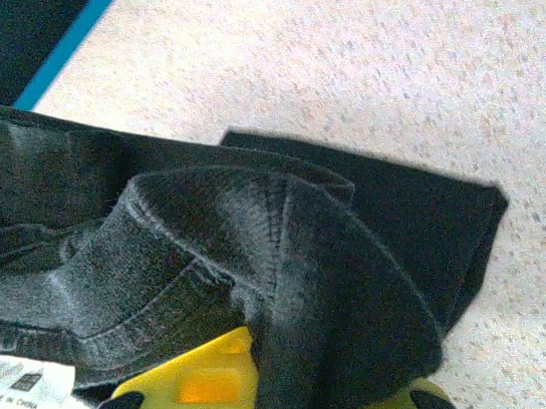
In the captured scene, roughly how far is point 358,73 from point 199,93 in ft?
0.546

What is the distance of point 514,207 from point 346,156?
0.112 meters

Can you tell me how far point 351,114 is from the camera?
0.304m

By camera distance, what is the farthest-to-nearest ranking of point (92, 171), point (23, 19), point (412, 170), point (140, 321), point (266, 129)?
point (23, 19)
point (266, 129)
point (412, 170)
point (92, 171)
point (140, 321)

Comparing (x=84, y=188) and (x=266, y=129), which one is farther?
(x=266, y=129)

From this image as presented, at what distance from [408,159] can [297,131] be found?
0.311 ft

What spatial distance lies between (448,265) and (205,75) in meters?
0.304

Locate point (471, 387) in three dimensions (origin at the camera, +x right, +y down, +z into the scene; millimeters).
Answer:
(102, 94, 201)

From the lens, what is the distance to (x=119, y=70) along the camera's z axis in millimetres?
492

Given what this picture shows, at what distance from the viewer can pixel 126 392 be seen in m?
0.063

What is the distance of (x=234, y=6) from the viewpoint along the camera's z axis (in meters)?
0.434

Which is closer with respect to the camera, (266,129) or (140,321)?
(140,321)

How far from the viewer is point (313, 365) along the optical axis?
6.2cm

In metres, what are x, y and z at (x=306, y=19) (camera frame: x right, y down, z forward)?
(0.032, -0.176, 0.371)

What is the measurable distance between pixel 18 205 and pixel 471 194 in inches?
9.30

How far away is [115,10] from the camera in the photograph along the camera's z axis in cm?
56.8

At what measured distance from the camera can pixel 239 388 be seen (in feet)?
0.222

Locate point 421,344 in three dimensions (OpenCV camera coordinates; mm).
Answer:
(24, 22, 63)

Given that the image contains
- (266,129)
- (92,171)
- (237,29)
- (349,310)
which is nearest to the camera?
(349,310)

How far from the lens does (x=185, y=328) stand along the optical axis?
99 mm

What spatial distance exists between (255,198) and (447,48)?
27.4 centimetres

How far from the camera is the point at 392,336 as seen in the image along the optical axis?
0.208ft

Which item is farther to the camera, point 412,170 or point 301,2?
point 301,2
